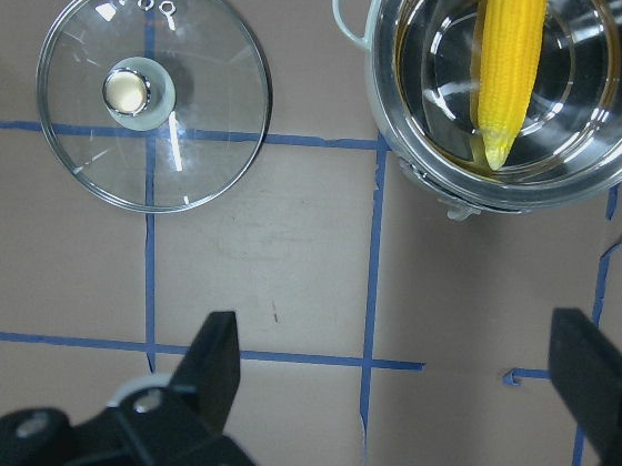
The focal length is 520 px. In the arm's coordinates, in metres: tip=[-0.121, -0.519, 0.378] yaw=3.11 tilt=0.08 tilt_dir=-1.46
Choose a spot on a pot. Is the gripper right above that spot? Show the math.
Pot: at (617, 66)
Where the gripper would land: (379, 188)
Gap right in the picture ≈ 0.195 m
Gap up in the picture ≈ 0.110 m
Picture right, in the arm's axes = (cos(yaw), sin(yaw)) = (cos(3.11), sin(3.11)) = (-1.000, 0.032)
Picture up, in the arm's axes = (-sin(yaw), cos(yaw)) = (-0.032, -1.000)
Move = gap right × picture right + gap up × picture up = 0.195 × (-1.000, 0.032) + 0.110 × (-0.032, -1.000) = (-0.199, -0.104) m
New position = tip + move = (-0.121, -0.519) + (-0.199, -0.104) = (-0.320, -0.623) m
Distance to move = √((-0.199)² + (-0.104)²) = 0.225 m
Lined up (within 0.02 m)? 0.225 ≥ 0.02, so no
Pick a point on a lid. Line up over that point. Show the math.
Lid: at (154, 93)
Where the gripper would land: (379, 188)
Gap right in the picture ≈ -0.207 m
Gap up in the picture ≈ 0.096 m
Picture right, in the arm's axes = (cos(yaw), sin(yaw)) = (cos(3.11), sin(3.11)) = (-1.000, 0.032)
Picture up, in the arm's axes = (-sin(yaw), cos(yaw)) = (-0.032, -1.000)
Move = gap right × picture right + gap up × picture up = -0.207 × (-1.000, 0.032) + 0.096 × (-0.032, -1.000) = (0.204, -0.103) m
New position = tip + move = (-0.121, -0.519) + (0.204, -0.103) = (0.083, -0.622) m
Distance to move = √(0.204² + (-0.103)²) = 0.229 m
Lined up to begin with (within 0.02 m)? 0.229 ≥ 0.02, so no
